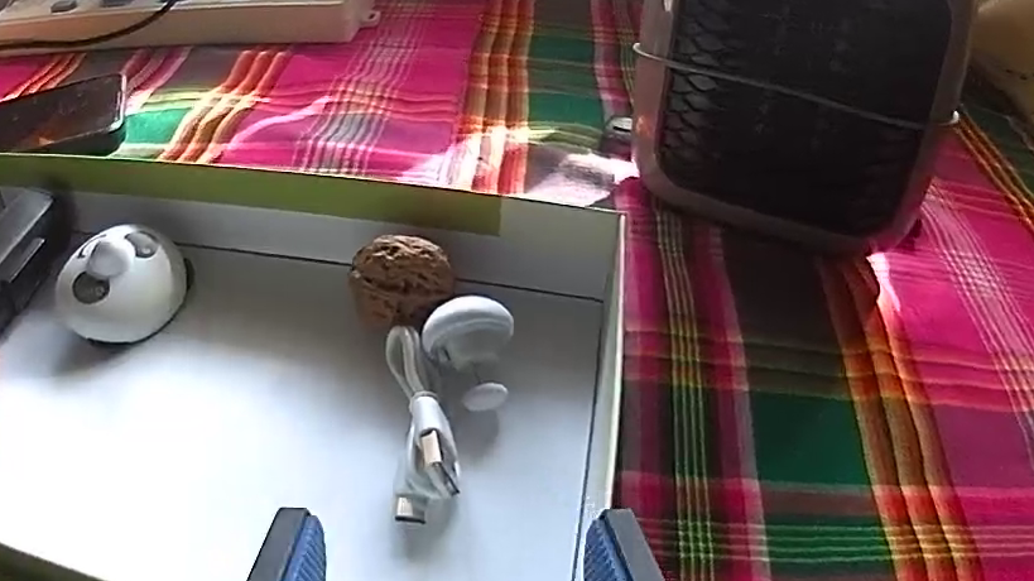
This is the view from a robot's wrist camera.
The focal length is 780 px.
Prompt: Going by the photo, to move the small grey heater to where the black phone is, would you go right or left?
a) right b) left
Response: b

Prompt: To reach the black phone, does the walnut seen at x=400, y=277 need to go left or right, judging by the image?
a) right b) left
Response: b

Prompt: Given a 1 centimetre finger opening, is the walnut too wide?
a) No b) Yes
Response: b

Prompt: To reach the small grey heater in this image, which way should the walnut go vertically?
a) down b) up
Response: b

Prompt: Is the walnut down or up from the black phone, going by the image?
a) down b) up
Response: a

